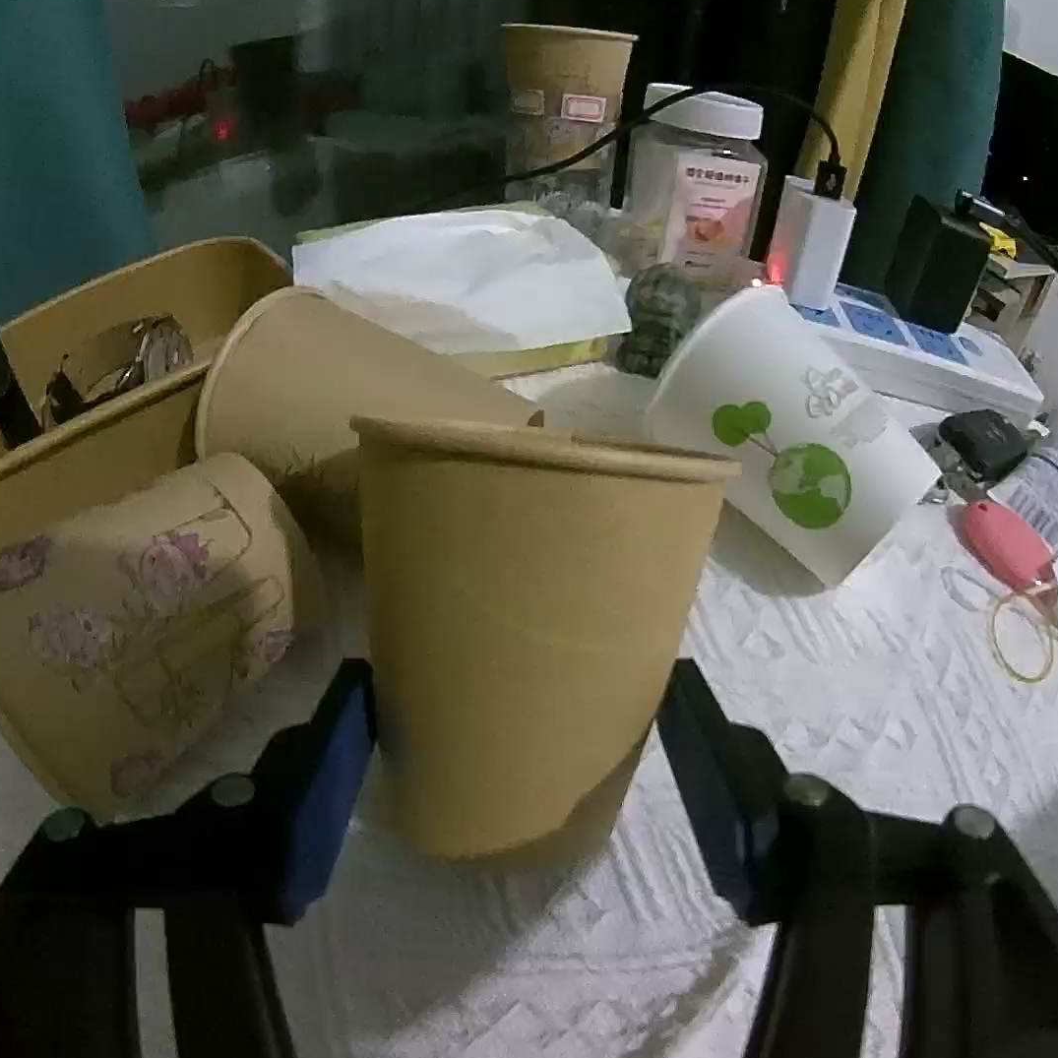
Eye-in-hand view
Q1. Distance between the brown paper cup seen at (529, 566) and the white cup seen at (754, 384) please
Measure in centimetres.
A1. 11.8 cm or so.

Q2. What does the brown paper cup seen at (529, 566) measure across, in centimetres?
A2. I'd estimate 5.4 cm.

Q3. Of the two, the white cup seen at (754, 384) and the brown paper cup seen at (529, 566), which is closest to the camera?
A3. The brown paper cup is closer to the camera.

